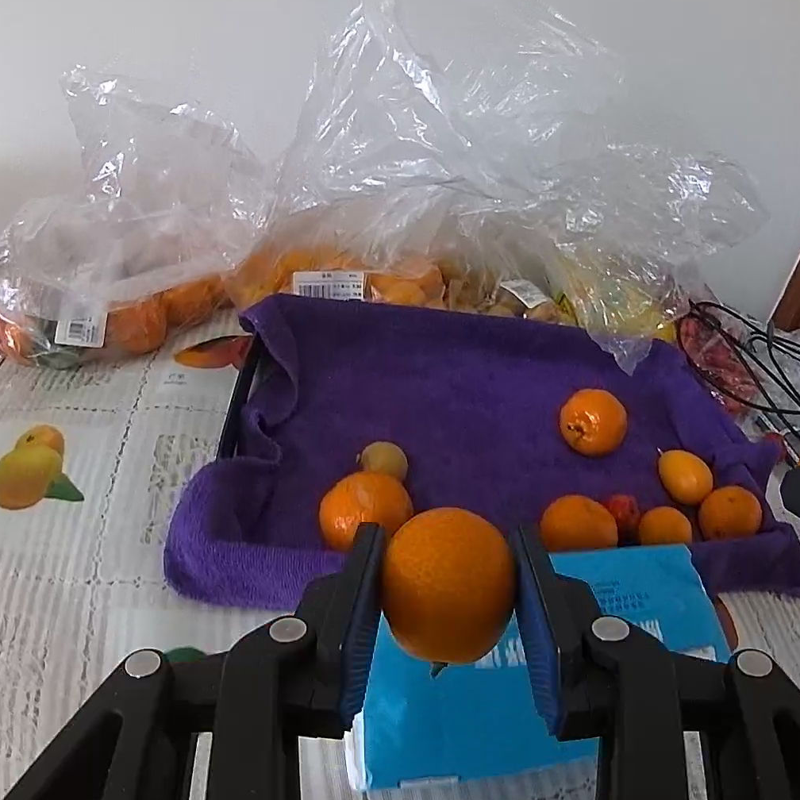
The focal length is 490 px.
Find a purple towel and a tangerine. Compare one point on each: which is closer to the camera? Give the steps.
Purple towel: at (470, 394), depth ≈ 33.8 cm
Tangerine: at (364, 498), depth ≈ 20.7 cm
Compare the depths: 20.7 < 33.8
Closer to the camera: tangerine
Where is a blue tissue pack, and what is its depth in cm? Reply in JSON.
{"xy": [465, 723], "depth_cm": 13.0}
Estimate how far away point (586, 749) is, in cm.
13.1
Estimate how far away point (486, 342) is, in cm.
36.8
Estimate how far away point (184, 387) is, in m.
0.286
